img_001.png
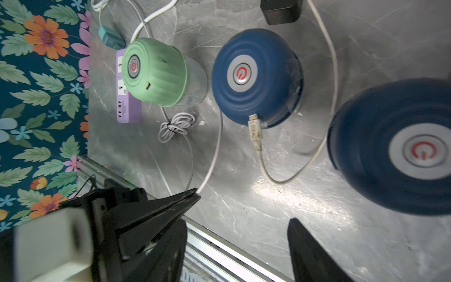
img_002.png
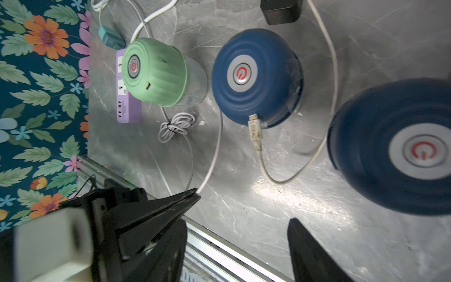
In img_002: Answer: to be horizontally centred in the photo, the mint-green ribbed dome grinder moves right.
